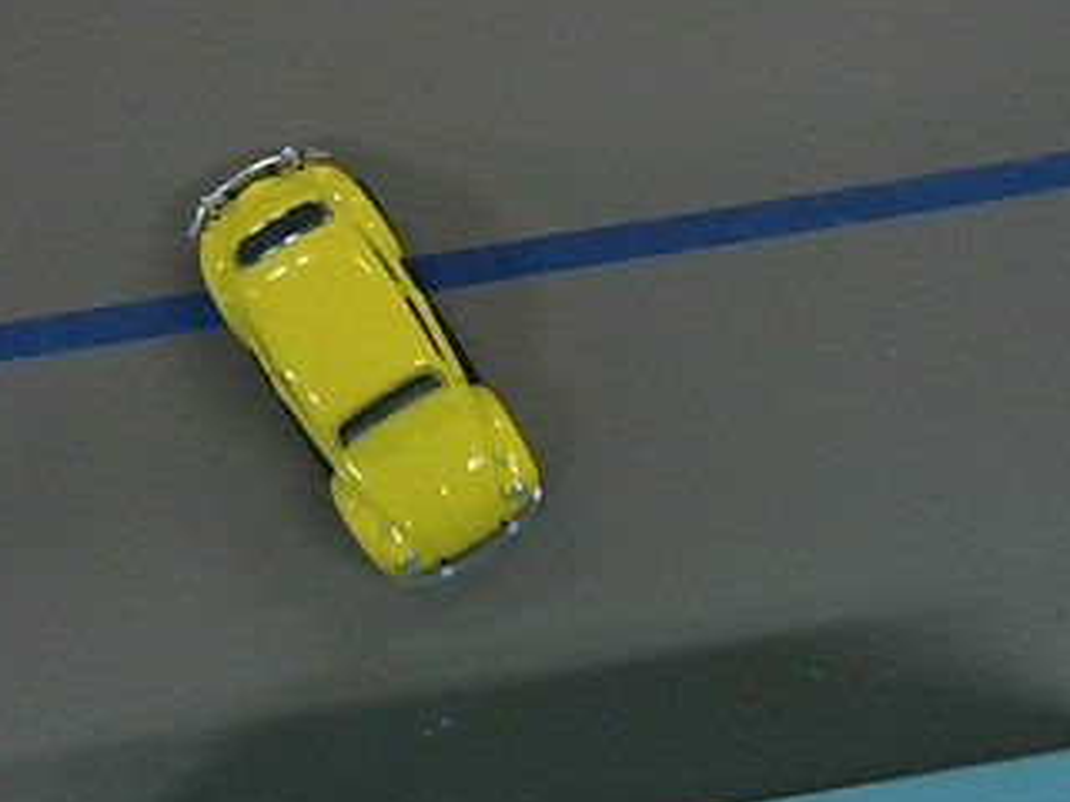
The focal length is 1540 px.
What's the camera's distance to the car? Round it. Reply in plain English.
Close to 15 inches.
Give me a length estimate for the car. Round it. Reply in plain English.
Probably 5 inches.
